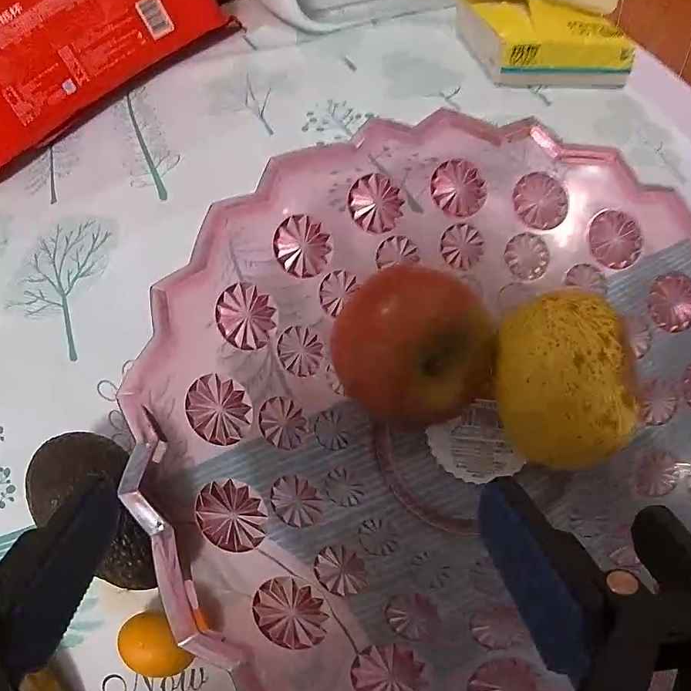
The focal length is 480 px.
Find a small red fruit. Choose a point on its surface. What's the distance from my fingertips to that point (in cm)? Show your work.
Where the fingertips would meet: pixel (291, 475), depth ≈ 13.1 cm
Small red fruit: pixel (412, 342), depth ≈ 17.1 cm
Ahead = object depth − fingertip depth = 17.1 − 13.1 = 4.0 cm
Right of the fingertips ≈ 4.5 cm
Down from the fingertips ≈ -3.8 cm
Straight-line distance = √(ahead² + right² + down²) = √(4.0² + 4.5² + (-3.8)²) = 7.1 cm
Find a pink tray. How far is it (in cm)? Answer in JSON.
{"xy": [374, 634], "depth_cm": 14.8}
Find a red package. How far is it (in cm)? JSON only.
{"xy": [87, 18], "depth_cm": 31.1}
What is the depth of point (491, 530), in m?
0.10
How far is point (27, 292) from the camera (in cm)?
29.7
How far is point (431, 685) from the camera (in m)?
0.13
